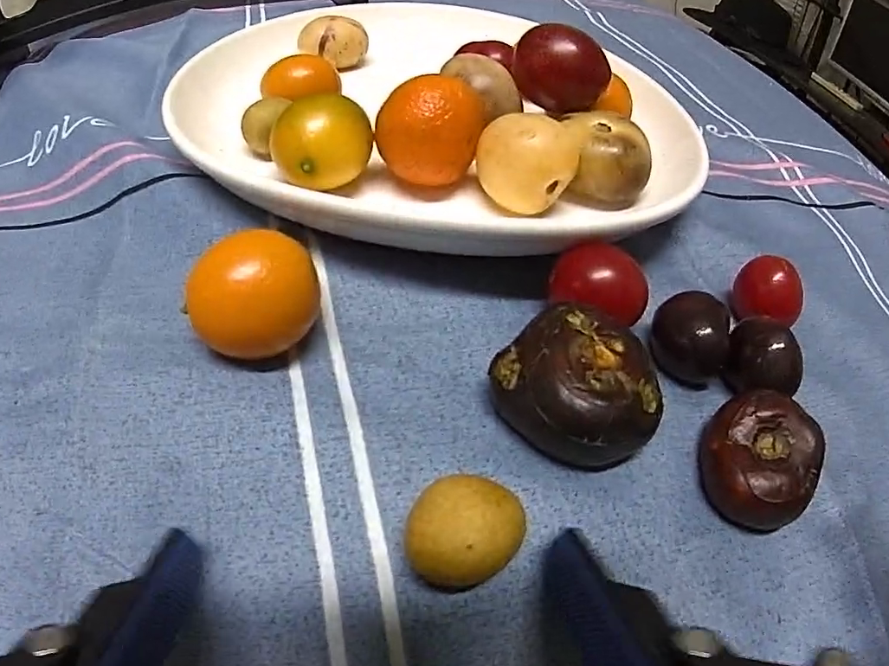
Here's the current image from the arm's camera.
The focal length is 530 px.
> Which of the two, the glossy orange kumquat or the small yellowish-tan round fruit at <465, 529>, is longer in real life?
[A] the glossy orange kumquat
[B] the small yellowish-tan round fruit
[A]
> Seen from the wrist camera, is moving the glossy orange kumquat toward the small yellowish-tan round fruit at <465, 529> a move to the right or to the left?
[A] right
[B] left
[A]
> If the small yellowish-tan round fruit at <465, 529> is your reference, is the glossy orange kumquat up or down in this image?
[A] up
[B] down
[A]
